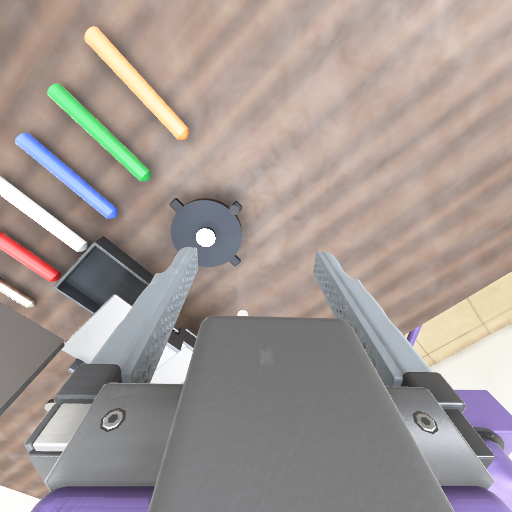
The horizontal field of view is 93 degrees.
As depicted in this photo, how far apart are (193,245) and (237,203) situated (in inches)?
3.12

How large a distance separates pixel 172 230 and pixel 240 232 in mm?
85

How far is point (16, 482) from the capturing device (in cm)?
59.4

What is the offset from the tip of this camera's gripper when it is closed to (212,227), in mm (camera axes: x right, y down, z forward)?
(-55, -39, 135)

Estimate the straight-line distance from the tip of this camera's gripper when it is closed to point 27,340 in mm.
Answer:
180

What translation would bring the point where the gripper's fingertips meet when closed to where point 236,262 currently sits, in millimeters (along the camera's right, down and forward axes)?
(-27, 6, 159)

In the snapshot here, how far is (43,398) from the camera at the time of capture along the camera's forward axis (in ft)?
1.55

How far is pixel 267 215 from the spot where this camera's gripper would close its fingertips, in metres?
0.18

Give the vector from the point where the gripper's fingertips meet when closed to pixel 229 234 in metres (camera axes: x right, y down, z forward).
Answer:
(-0.034, -0.030, 0.140)

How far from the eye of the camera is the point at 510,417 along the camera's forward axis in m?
0.42

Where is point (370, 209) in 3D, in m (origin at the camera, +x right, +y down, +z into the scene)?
(0.159, -0.064, 0.336)

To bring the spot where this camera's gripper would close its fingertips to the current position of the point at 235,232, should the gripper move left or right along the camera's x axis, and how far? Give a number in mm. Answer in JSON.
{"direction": "left", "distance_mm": 27}

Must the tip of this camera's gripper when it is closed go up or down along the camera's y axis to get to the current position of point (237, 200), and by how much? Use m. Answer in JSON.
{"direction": "up", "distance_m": 0.077}

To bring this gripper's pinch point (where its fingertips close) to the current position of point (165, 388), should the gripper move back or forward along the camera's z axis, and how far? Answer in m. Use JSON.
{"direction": "back", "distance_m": 0.111}

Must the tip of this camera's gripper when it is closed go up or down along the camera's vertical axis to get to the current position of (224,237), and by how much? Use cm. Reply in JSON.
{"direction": "up", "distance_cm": 2.7}

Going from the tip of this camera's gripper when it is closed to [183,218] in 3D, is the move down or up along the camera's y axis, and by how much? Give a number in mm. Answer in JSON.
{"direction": "up", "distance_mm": 49}

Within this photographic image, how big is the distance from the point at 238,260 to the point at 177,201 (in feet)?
0.35

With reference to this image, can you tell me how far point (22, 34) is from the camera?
247 mm

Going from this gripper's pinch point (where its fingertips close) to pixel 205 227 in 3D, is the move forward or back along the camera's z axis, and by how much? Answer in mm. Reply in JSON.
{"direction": "forward", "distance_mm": 132}

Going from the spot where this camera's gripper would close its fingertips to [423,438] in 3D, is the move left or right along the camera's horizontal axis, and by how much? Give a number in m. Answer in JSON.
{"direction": "right", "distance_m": 0.034}
